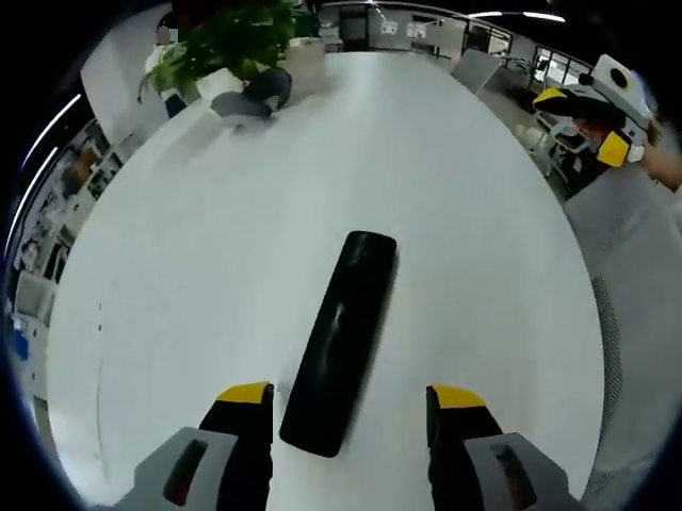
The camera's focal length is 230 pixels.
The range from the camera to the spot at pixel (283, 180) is 22 centimeters.
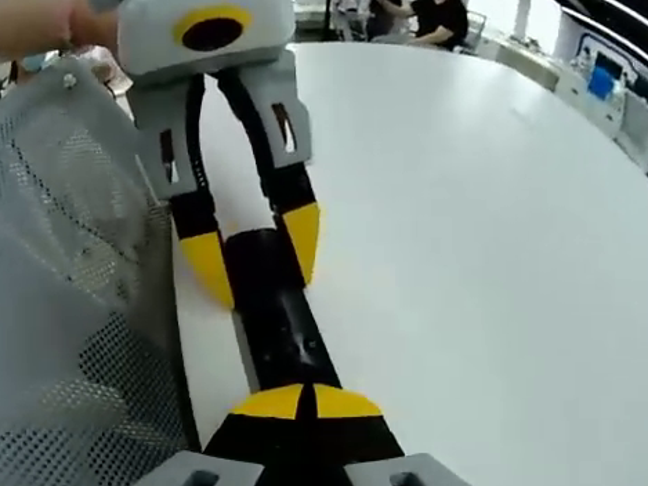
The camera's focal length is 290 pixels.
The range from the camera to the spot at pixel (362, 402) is 9 centimeters.
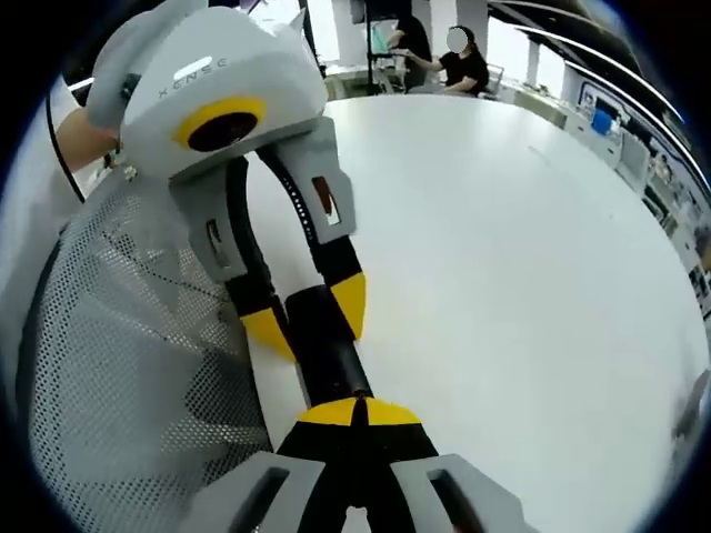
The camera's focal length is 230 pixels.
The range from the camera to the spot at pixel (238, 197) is 11 centimeters.
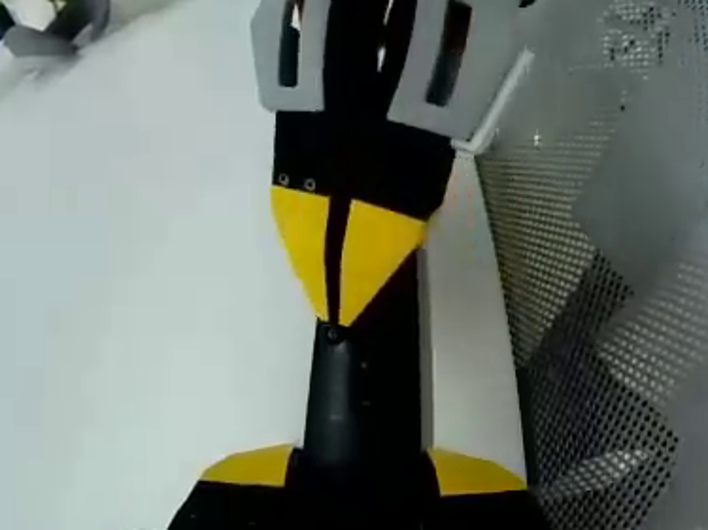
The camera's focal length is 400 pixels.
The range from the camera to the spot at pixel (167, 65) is 32 centimeters.
